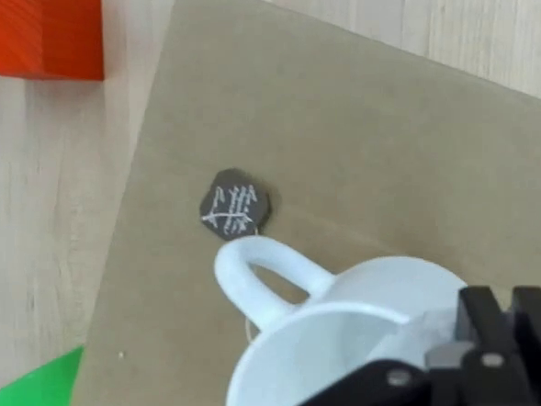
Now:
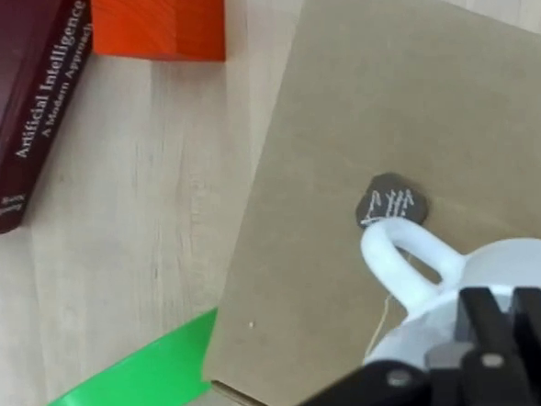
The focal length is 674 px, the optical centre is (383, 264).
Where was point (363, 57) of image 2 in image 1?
[232, 72]
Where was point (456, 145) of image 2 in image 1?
[328, 162]
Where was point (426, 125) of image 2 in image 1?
[298, 142]
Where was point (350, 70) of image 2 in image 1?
[219, 85]
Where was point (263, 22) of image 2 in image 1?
[142, 40]
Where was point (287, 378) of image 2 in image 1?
out of view
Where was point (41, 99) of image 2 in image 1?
out of view
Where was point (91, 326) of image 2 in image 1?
out of view
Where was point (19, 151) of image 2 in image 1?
out of view
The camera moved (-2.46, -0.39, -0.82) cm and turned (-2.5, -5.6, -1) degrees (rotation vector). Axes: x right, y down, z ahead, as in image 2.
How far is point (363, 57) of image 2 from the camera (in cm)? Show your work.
In image 1: (232, 72)
Lens distortion: small
With the camera's turn undone = (232, 72) rotated by (2.5, 5.6, 1) degrees = (302, 41)
Shift in x = 302 - 363 = -61 px
Pixels from centre = 302 - 383 = -81 px
Depth = (focal length * move right - pixels from centre * move ahead) / shift = (674 * (-2.46) - (-81) * (-0.82)) / (-61) = (-1658.04 - 66.42) / (-61) = -1724.46 / (-61) = 28.3 cm
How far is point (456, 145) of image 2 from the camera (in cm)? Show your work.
In image 1: (328, 162)
Lens distortion: small
With the camera's turn undone = (328, 162) rotated by (2.5, 5.6, 1) degrees = (396, 132)
Shift in x = 396 - 456 = -60 px
Pixels from centre = 396 - 383 = 13 px
Depth = (focal length * move right - pixels from centre * move ahead) / shift = (674 * (-2.46) - 13 * (-0.82)) / (-60) = (-1658.04 - (-10.66)) / (-60) = -1647.38 / (-60) = 27.5 cm
